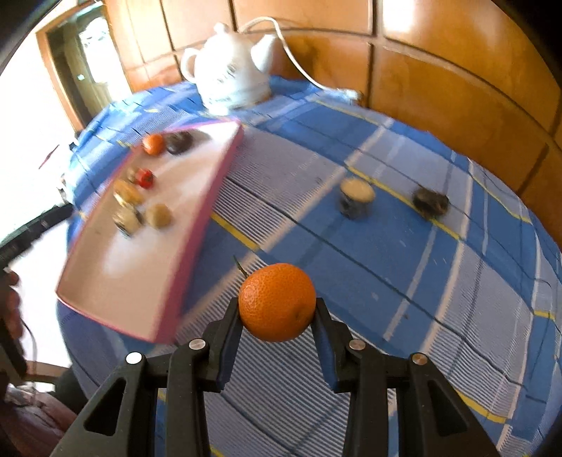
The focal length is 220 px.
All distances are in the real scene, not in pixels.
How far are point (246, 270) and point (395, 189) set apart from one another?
0.196 metres

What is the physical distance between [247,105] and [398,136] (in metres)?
0.288

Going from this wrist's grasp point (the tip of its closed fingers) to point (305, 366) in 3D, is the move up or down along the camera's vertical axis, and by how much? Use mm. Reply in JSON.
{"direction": "down", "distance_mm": 53}

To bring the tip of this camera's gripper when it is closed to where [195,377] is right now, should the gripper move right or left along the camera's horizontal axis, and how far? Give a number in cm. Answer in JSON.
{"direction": "left", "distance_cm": 2.9}

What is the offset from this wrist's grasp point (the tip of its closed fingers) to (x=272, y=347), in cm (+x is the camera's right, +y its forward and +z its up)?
(-0.4, 2.1, -4.0)

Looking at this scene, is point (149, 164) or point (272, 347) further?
point (149, 164)

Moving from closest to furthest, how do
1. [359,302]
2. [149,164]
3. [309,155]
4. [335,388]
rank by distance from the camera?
[335,388] < [359,302] < [309,155] < [149,164]

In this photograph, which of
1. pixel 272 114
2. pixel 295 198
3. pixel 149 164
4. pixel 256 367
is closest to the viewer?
pixel 256 367

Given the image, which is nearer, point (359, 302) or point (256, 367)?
point (256, 367)

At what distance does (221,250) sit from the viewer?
198mm

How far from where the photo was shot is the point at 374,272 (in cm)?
17.8

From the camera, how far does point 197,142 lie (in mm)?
302

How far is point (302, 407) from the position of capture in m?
0.123

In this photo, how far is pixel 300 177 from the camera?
0.243 meters

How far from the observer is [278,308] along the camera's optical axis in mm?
99

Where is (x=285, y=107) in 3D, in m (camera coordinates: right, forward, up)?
(0.017, 0.353, 0.264)

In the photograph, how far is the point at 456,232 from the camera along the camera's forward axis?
189 millimetres

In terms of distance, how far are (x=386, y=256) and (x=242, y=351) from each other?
0.151 meters

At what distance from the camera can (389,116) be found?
13.67 inches

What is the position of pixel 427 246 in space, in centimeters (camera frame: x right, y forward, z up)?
(15.8, 18.5, -0.1)

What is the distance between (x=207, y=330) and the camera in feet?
0.290

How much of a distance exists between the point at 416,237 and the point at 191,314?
0.755ft

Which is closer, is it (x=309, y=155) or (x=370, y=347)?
(x=370, y=347)

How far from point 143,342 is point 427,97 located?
1.809 ft

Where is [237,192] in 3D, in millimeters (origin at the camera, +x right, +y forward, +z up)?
(-44, 236, 59)

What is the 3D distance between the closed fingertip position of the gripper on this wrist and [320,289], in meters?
0.057

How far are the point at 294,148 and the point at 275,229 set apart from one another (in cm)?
13.6
